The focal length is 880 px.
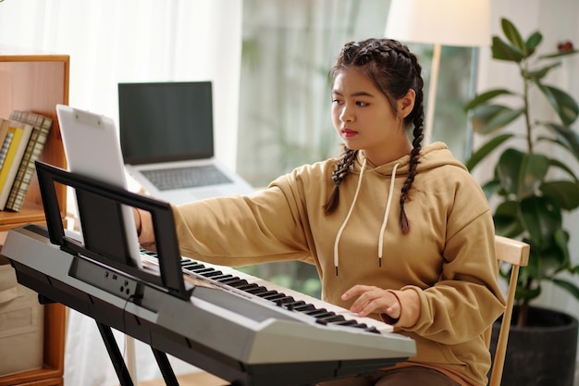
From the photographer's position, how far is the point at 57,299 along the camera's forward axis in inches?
67.8

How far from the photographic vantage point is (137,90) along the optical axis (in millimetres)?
2668

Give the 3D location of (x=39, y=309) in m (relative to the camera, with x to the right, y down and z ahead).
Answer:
(-0.66, 0.31, 2.33)

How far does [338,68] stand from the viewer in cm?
183

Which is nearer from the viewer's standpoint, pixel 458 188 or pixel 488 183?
pixel 458 188

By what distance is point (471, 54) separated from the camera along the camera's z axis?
3814 mm

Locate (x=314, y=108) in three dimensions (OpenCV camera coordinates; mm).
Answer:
(99, -341, 3566)

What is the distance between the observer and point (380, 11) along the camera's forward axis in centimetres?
358

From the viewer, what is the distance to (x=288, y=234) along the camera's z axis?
6.37ft

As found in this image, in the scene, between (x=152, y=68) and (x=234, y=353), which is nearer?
(x=234, y=353)

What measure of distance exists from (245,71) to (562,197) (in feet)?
4.20

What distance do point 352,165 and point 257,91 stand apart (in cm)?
158

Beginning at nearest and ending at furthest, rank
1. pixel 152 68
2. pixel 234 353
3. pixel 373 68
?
1. pixel 234 353
2. pixel 373 68
3. pixel 152 68

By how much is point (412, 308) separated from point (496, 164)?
6.68 feet

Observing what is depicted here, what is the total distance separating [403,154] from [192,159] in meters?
1.05

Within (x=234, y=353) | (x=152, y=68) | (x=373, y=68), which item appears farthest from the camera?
(x=152, y=68)

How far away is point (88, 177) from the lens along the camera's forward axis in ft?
4.96

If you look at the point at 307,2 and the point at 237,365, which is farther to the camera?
the point at 307,2

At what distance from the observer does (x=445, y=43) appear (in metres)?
3.03

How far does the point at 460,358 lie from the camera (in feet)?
5.86

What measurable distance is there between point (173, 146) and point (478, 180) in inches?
62.8

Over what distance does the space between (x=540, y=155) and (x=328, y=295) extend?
5.09 feet

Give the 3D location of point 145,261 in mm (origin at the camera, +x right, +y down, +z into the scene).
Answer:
(-270, 128, 1649)
